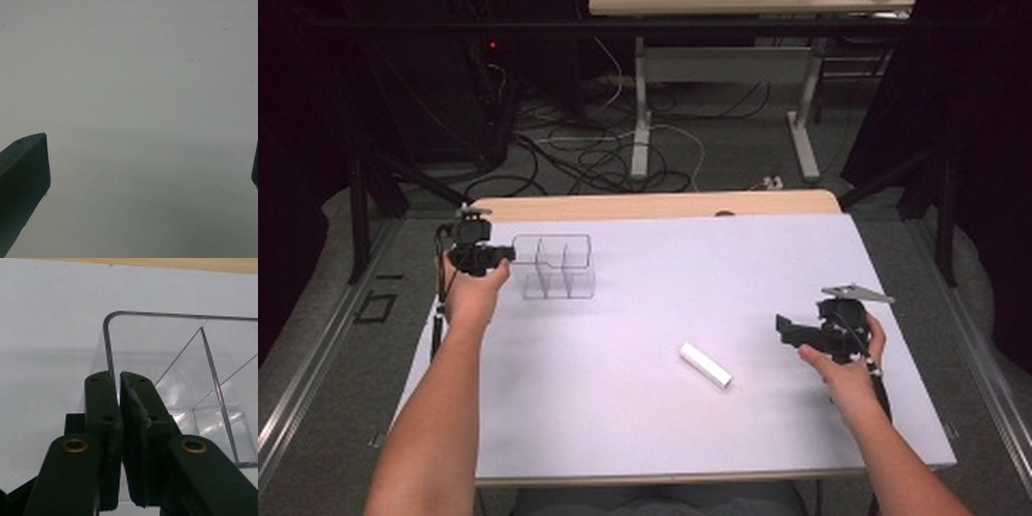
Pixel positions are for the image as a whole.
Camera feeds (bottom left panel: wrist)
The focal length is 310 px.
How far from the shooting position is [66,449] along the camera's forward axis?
0.072 meters

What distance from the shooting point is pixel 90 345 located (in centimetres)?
23.3

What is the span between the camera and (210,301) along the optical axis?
0.285 meters

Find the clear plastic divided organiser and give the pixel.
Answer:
[248, 389]

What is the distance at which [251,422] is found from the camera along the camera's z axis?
0.791ft

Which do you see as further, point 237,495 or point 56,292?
point 56,292

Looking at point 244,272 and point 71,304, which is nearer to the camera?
point 71,304

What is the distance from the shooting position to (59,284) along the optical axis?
25.1cm

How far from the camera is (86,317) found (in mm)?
244

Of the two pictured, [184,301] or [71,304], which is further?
[184,301]

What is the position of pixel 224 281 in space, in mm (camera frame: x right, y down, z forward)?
(88, -98, 302)

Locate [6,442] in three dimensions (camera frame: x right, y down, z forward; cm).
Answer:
(-7.7, 3.5, 18.5)

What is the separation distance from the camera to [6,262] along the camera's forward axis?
24.7 cm

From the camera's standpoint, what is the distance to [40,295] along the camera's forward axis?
24.1 centimetres

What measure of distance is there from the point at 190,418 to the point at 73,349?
0.099 metres

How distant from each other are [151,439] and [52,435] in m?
0.125
